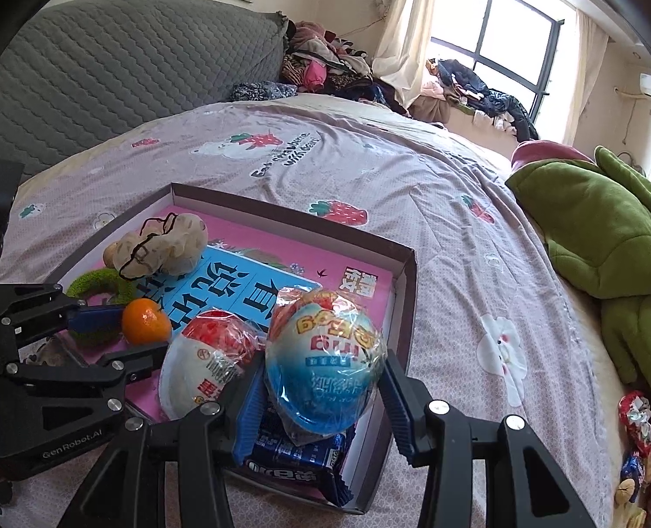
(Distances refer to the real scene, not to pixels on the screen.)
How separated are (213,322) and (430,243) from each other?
0.27 m

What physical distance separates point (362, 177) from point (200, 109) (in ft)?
2.20

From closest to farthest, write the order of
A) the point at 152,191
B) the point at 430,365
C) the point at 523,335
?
the point at 430,365 < the point at 523,335 < the point at 152,191

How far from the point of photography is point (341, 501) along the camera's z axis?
83mm

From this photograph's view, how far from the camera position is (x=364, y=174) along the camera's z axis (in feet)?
1.45

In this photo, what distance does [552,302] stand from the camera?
0.26 metres

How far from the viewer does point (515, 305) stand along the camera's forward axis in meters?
0.26

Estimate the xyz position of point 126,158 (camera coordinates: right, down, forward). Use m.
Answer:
(-0.396, -0.223, 0.398)

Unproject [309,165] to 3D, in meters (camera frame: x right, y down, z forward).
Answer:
(-0.027, -0.167, 0.432)

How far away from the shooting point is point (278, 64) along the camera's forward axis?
1.32 meters

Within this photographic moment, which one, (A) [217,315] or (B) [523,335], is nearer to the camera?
(A) [217,315]

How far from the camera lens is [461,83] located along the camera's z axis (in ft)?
6.62

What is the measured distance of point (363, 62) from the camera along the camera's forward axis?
1593 mm

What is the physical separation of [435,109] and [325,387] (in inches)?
106.11

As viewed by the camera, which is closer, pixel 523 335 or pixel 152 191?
pixel 523 335

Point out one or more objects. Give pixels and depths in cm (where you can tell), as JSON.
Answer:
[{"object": "blue snack pack", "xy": [293, 456], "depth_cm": 9.1}, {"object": "grey quilted headboard", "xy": [110, 62]}]

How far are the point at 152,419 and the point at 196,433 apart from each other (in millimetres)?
103

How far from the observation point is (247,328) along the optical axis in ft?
0.47
